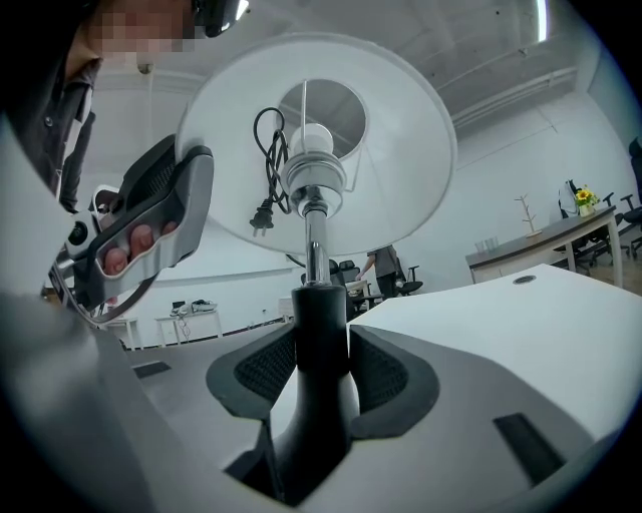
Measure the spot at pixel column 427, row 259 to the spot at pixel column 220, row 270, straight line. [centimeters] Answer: They're about 468.2 centimeters apart.
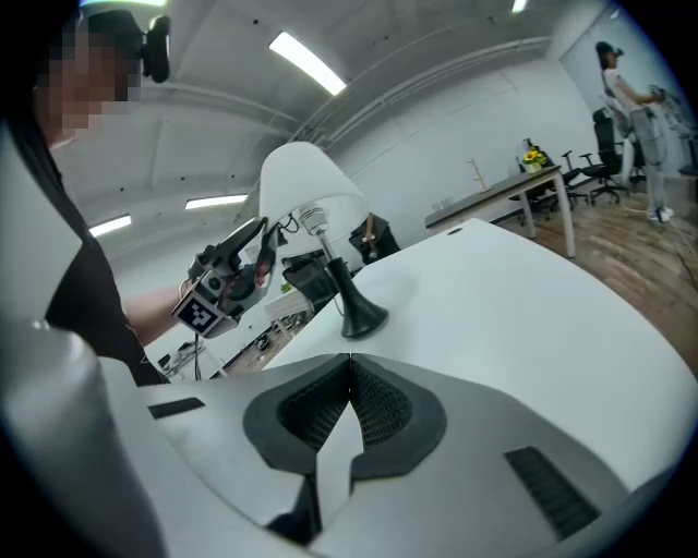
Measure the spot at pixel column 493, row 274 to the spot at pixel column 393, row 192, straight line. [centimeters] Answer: They're about 318.1 centimeters apart.
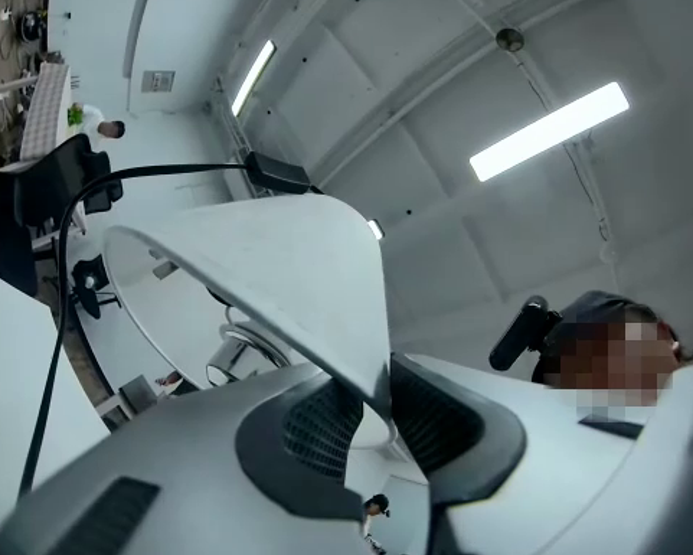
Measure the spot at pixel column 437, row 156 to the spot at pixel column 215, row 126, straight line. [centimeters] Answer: They're about 430.7 centimeters apart.
